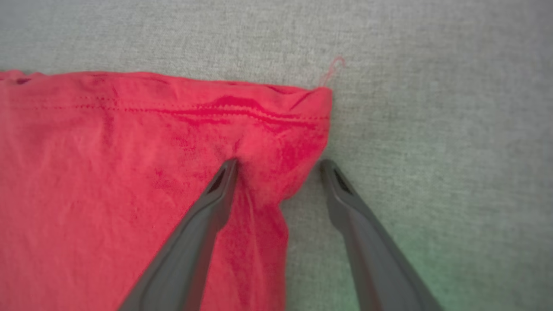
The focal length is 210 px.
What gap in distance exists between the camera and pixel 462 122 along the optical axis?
8.8 cm

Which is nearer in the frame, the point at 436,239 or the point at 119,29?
the point at 436,239

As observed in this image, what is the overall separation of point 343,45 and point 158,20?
11.0cm

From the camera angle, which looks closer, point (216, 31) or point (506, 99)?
point (506, 99)

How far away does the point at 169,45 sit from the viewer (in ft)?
0.395

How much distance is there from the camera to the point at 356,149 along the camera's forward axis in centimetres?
9.7

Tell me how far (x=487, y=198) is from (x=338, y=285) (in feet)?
0.239

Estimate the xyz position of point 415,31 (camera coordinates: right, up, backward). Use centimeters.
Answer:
(6.5, 5.6, -9.5)

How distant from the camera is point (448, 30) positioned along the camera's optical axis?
9.2 centimetres

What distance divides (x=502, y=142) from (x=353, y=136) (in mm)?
61

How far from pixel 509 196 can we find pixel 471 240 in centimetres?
2.4

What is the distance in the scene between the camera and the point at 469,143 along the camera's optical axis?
8.7 cm

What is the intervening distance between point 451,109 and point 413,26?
43 mm

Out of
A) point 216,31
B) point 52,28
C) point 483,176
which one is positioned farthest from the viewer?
point 52,28

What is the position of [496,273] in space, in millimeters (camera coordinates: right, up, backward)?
(91, -50, -80)

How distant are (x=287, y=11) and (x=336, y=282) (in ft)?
0.443

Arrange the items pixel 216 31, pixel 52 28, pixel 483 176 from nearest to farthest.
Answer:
pixel 483 176, pixel 216 31, pixel 52 28

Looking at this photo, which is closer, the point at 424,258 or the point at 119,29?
the point at 424,258

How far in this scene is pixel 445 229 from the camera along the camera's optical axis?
0.086 meters

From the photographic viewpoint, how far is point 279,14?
109 mm

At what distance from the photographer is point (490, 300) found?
0.262ft

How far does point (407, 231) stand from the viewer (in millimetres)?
90

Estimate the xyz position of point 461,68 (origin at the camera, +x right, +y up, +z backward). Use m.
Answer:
(0.082, 0.037, -0.090)
